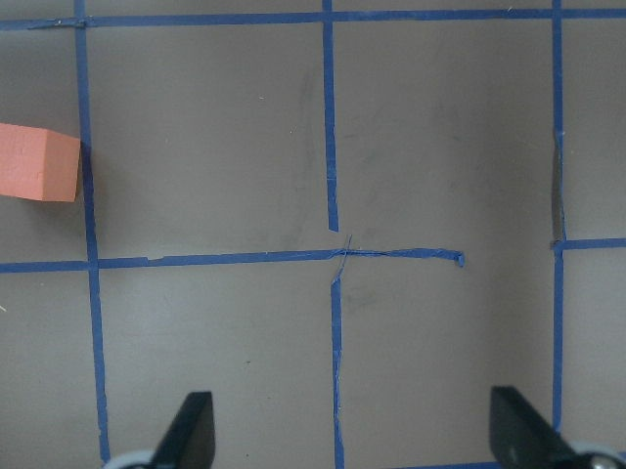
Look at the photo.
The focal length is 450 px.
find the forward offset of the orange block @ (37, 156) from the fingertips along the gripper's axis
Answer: 24.0 cm
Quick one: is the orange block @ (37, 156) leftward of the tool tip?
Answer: yes
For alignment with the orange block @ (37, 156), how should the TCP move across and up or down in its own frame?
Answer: 25.4 cm left, then 10.2 cm up
